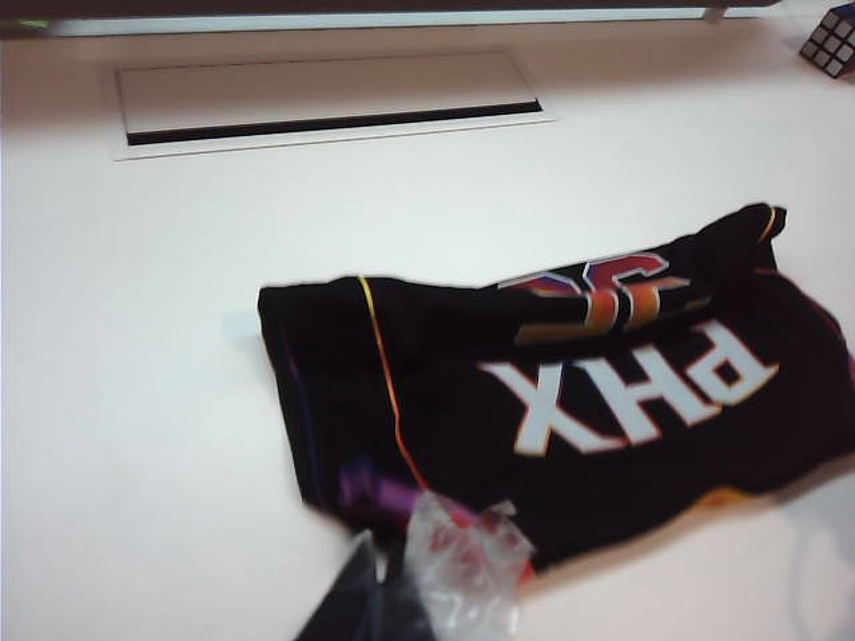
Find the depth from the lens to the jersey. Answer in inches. It's roughly 16.5 in from the lens.
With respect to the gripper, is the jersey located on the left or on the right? Right, judging by the image.
